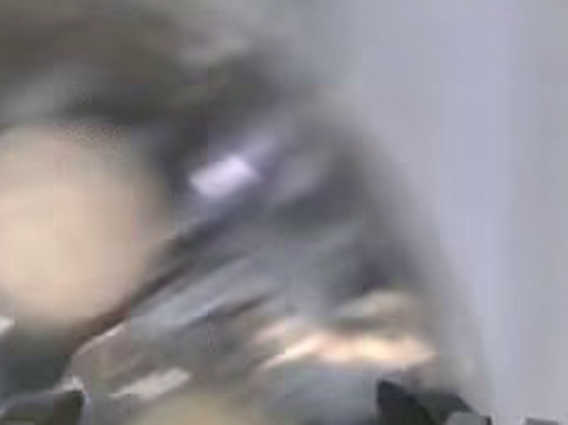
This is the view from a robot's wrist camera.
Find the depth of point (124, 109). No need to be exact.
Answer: 31 centimeters.
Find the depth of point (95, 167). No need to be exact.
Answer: 29 centimeters.
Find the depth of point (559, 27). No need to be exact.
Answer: 75 centimeters.
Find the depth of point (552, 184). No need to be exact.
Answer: 68 centimeters.
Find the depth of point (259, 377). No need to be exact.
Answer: 32 centimeters.
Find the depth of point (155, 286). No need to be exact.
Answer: 32 centimeters.
